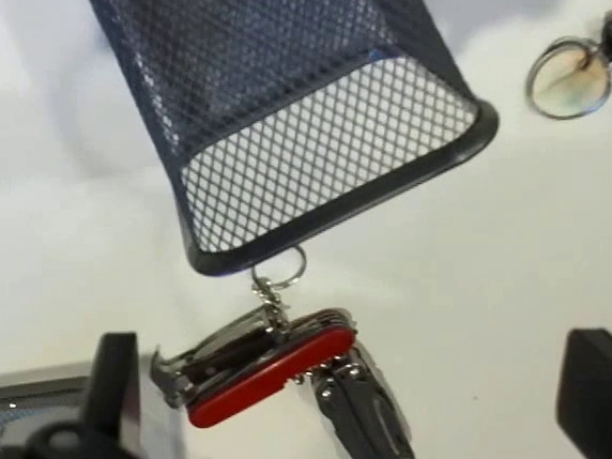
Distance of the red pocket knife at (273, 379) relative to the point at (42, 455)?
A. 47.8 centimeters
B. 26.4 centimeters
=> B
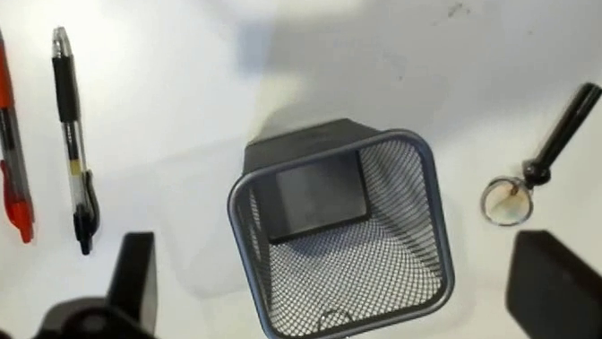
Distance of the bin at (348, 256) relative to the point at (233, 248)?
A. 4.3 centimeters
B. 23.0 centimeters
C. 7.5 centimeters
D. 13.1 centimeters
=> C
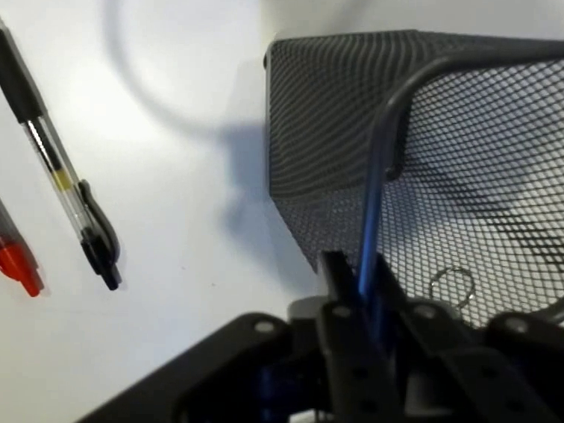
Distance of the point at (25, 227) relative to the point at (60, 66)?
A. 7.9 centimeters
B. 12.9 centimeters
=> A
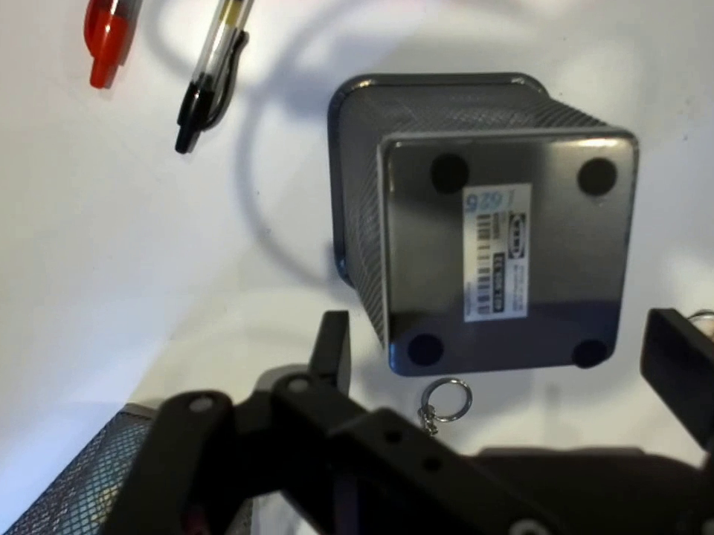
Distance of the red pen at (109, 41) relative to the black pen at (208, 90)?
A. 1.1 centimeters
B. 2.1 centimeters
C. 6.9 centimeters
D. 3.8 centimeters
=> D
